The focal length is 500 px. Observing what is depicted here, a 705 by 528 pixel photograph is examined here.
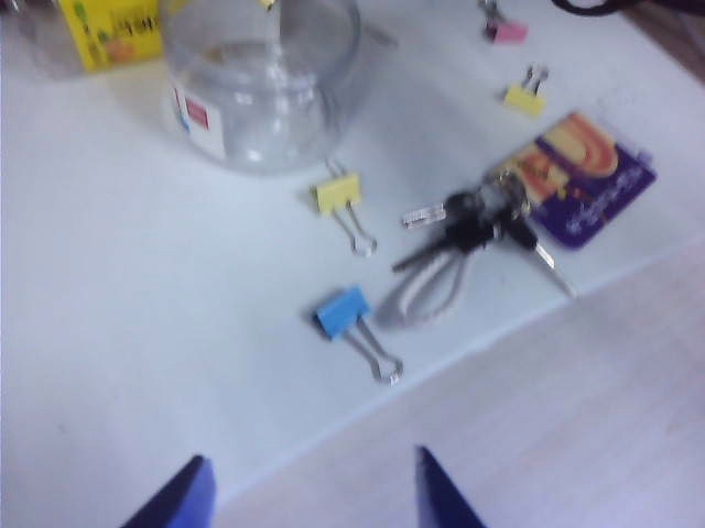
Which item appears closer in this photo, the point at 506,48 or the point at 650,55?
the point at 506,48

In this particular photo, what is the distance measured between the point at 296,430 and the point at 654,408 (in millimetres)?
233

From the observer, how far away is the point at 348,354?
0.777 feet

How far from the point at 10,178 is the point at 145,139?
0.068m

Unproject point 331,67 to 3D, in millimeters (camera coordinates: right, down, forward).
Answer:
(-15, -97, 245)

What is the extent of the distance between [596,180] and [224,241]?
22.6 centimetres

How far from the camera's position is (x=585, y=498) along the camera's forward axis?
28.1 cm

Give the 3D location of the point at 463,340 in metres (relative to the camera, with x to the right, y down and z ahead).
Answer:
(0.051, 0.038, 0.250)

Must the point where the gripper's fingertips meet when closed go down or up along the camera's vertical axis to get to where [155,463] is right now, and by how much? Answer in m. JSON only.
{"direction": "down", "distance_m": 0.042}

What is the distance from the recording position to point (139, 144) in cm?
27.7

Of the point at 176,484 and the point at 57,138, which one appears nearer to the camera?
the point at 176,484

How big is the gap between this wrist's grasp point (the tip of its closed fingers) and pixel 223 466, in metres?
0.128

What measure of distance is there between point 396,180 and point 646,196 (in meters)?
0.162

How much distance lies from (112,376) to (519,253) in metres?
0.213

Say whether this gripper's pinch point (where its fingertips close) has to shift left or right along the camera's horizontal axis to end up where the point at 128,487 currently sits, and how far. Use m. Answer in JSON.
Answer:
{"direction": "left", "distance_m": 0.082}

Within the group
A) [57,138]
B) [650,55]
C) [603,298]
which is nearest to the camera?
[57,138]

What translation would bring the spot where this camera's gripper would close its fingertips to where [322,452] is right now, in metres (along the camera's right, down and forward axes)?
(-0.012, 0.063, 0.175)

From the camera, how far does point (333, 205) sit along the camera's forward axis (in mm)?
273

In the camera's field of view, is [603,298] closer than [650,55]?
Yes

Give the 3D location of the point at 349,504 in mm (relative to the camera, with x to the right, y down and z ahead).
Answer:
(-6, 124, 260)

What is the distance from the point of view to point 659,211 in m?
0.313

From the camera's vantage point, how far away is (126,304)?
0.232 metres

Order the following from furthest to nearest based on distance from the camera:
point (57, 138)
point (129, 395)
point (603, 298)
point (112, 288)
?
point (603, 298) → point (57, 138) → point (112, 288) → point (129, 395)

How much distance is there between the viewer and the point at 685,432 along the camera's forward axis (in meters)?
0.310

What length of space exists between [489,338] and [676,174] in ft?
0.623

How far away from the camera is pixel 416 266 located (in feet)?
0.873

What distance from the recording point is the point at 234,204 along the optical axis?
0.878 feet
